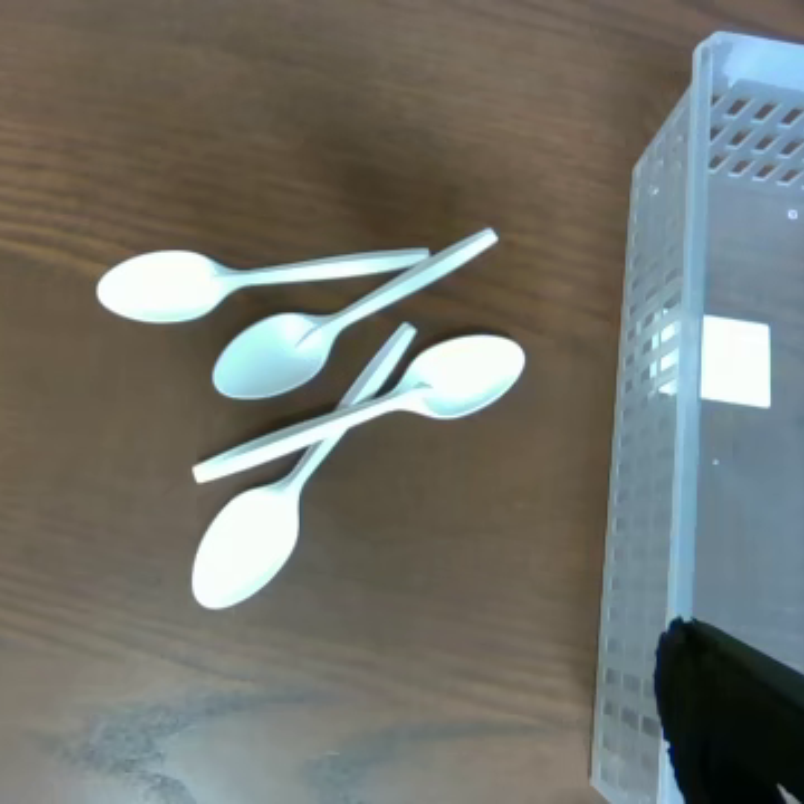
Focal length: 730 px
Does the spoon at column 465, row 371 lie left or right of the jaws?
Right

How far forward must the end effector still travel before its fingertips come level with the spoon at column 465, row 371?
26 centimetres

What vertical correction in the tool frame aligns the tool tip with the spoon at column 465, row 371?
Down 7 centimetres

